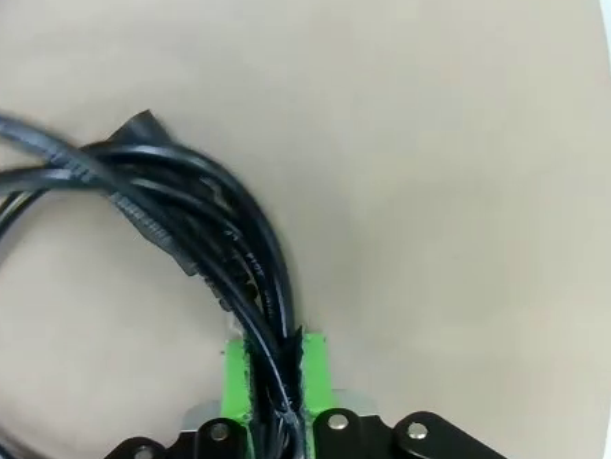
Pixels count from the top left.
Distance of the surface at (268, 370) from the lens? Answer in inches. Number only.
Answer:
5.5
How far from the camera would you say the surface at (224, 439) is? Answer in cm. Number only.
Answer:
9.9
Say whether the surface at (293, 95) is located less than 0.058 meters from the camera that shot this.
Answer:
No
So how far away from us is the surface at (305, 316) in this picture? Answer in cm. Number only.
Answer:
15.7
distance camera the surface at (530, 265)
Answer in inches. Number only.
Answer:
6.3
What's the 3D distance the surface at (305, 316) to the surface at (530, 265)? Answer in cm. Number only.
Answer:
7.9
